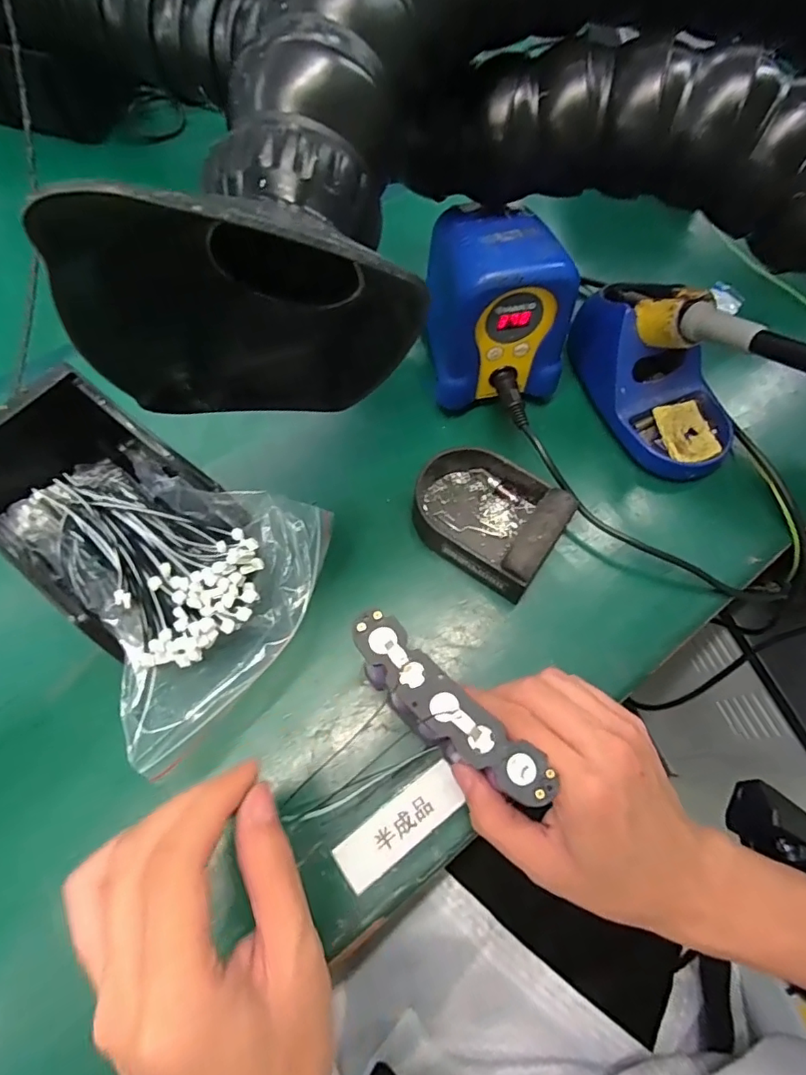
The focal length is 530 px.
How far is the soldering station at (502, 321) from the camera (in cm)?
37.8
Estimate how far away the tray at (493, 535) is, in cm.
35.9
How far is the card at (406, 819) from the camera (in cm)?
29.8
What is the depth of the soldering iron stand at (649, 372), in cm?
38.4
